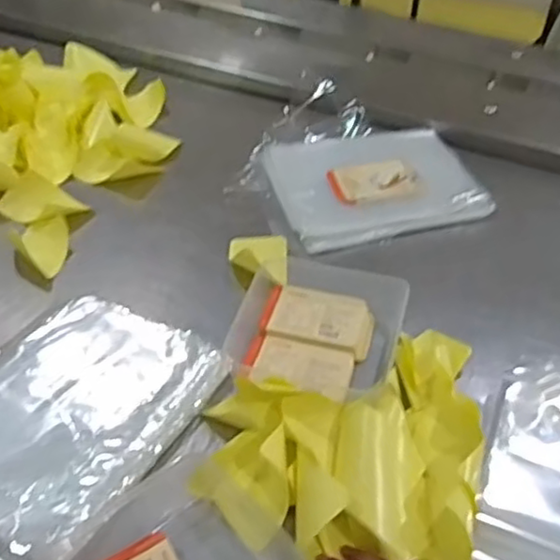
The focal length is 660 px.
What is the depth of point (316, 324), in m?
0.859
